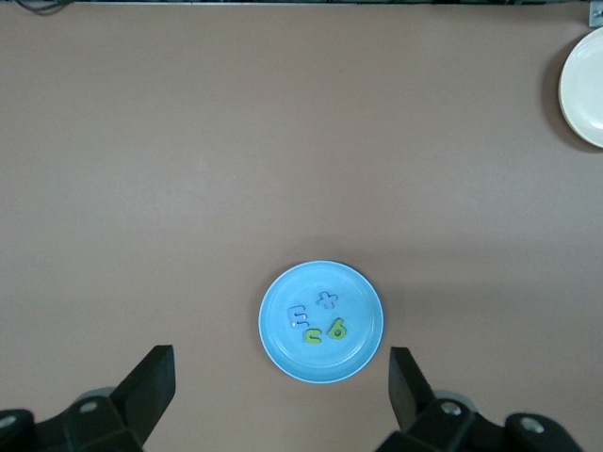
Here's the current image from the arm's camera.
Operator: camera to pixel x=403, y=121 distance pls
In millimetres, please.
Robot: 603 mm
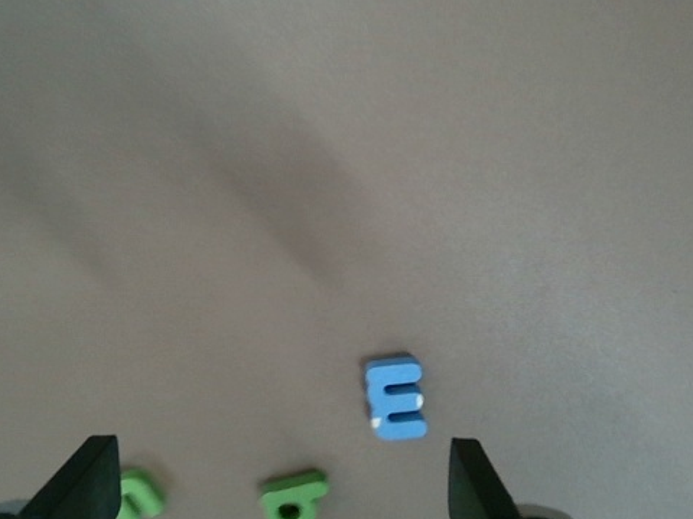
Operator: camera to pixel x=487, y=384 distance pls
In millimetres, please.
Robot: 256 mm
